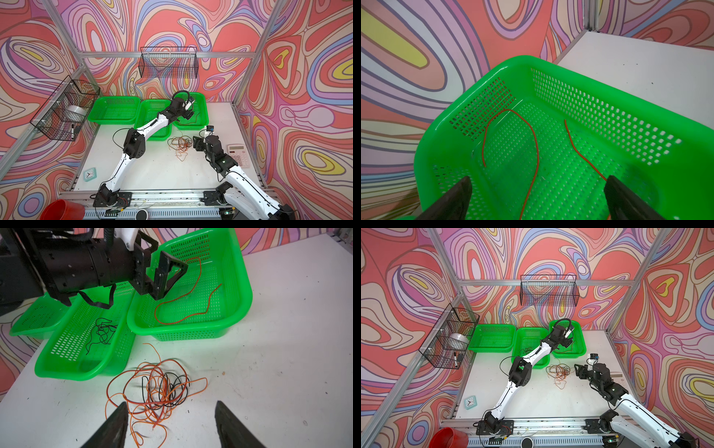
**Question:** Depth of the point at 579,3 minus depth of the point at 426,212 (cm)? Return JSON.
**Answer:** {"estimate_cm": 34.6}

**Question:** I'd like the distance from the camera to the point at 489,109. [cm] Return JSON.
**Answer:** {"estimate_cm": 30.6}

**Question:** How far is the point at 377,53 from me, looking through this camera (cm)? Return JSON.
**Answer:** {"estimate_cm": 18.1}

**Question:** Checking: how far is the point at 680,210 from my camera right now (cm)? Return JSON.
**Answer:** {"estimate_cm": 15.7}

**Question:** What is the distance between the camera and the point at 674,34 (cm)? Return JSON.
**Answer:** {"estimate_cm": 35.4}

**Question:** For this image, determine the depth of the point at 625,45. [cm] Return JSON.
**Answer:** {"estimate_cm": 35.5}

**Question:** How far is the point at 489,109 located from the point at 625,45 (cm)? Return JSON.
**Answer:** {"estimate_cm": 37.8}

